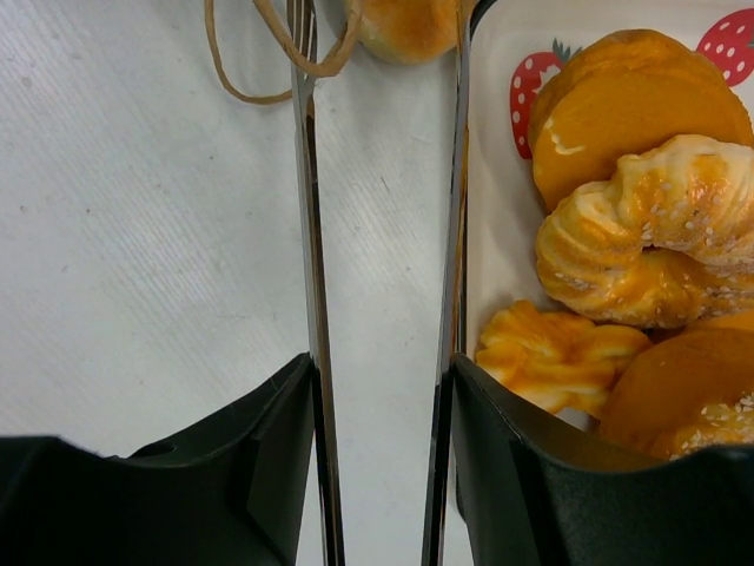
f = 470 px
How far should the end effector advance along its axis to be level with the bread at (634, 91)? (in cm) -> 10.3 cm
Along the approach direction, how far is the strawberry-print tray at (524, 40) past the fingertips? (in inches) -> 7.6 in
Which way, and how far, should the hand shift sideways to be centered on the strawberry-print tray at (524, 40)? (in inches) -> 3.1 in to the right
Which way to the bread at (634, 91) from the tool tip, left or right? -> right
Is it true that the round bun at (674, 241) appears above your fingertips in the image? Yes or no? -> yes
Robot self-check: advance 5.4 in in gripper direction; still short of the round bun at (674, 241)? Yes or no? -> no
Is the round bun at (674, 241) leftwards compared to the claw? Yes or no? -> no
